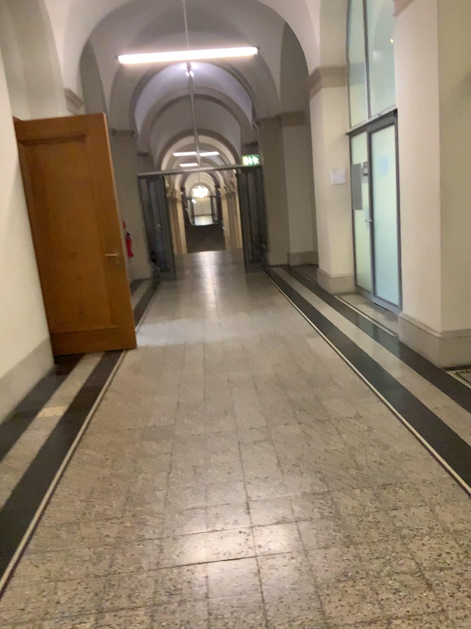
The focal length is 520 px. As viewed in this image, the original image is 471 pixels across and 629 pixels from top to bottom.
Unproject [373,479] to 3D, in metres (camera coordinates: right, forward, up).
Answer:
(0.68, 2.60, -0.83)

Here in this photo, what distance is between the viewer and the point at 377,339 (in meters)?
4.91

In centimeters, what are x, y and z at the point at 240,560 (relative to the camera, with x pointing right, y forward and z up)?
(2, 211, -100)

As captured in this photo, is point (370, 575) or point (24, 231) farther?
point (24, 231)

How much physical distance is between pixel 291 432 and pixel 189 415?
786mm

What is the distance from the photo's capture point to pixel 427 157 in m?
3.92

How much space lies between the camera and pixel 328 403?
3.60 m

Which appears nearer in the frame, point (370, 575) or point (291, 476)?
point (370, 575)

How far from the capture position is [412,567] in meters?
1.98

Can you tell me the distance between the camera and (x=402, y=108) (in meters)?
4.26

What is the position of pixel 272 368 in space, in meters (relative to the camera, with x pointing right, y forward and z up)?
(0.30, 4.43, -0.47)

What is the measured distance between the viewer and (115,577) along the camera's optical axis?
207 centimetres

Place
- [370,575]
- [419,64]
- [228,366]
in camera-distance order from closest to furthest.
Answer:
1. [370,575]
2. [419,64]
3. [228,366]

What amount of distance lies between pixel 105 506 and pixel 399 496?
4.67 ft

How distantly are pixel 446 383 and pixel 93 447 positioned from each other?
2.46 metres

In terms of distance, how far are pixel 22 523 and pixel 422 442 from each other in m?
2.13

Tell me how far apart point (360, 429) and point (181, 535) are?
133 cm

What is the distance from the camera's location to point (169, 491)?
266 centimetres

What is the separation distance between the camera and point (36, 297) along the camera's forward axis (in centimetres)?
470

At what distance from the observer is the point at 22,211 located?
187 inches

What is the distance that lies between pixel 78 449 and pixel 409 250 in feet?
9.86

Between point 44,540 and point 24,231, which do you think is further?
point 24,231

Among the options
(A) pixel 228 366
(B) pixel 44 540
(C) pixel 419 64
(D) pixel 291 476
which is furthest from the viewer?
(A) pixel 228 366
